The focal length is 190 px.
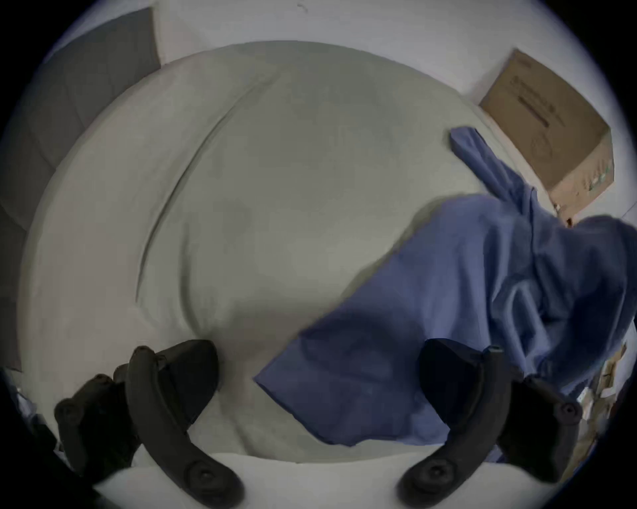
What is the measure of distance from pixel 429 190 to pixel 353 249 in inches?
3.00

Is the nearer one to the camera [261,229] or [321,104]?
[261,229]

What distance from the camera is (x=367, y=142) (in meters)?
0.12

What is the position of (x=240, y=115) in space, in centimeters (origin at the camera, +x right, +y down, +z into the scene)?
(-6.1, -10.9, 11.2)

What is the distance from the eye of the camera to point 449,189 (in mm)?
115

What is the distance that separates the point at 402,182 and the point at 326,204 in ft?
0.18

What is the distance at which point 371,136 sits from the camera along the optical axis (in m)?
0.12

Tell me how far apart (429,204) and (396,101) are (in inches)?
6.64

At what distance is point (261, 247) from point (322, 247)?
0.03 m

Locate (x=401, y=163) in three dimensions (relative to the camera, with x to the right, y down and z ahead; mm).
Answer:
(58, -64, 115)

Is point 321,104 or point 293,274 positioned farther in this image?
point 321,104

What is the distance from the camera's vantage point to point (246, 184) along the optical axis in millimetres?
90

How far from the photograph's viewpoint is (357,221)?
9.1cm

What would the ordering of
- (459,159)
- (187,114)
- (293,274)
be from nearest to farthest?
(293,274) → (187,114) → (459,159)

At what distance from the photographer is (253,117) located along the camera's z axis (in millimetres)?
113

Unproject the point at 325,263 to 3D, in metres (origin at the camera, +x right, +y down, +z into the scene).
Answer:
(0.003, 0.004, 0.082)

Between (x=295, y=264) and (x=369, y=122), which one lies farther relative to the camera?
(x=369, y=122)

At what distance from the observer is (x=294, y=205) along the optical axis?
89 millimetres

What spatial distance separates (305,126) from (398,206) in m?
0.09

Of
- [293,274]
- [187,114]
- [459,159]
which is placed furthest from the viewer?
[459,159]

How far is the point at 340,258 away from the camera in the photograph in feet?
0.27

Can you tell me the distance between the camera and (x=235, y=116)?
11.2 centimetres
